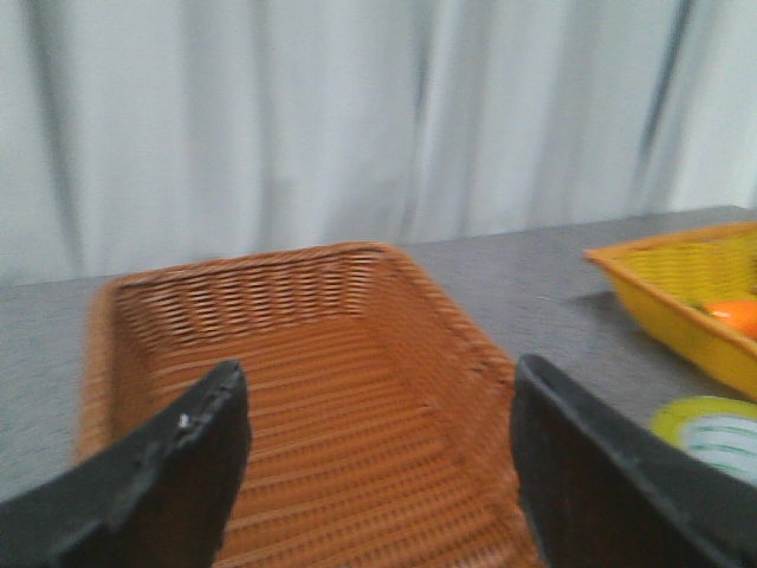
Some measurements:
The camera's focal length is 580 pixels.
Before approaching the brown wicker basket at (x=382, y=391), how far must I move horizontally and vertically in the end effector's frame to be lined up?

0.6 cm to the right, 16.2 cm down.

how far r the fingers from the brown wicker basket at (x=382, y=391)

30.6 cm.

